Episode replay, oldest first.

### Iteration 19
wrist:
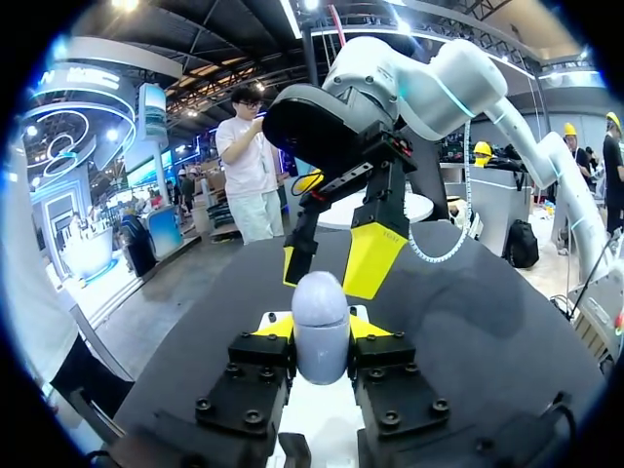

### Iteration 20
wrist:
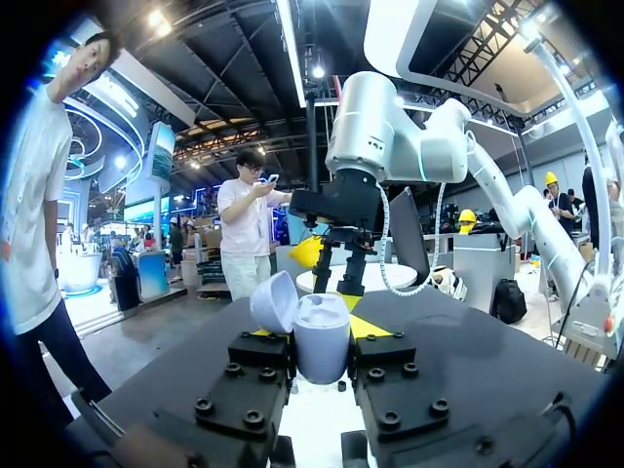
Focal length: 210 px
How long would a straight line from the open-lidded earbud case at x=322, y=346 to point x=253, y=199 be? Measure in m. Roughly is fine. 1.24 m
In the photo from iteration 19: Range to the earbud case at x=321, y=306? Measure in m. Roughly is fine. 0.08 m
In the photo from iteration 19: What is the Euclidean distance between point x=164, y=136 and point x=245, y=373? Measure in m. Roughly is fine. 3.80 m
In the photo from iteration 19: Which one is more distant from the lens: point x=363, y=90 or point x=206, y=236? Point x=206, y=236
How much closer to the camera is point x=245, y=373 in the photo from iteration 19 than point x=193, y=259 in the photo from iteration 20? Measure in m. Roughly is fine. 3.23 m
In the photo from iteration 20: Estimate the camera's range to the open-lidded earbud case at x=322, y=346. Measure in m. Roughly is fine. 0.08 m
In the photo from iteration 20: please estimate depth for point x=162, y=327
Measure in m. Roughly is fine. 1.57 m
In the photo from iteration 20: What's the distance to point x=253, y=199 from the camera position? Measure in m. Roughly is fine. 1.21 m
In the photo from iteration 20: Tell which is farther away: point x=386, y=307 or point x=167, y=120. Point x=167, y=120
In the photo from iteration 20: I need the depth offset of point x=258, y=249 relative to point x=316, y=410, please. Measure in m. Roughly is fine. 1.13 m
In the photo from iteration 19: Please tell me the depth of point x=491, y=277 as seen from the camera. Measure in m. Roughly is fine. 0.28 m
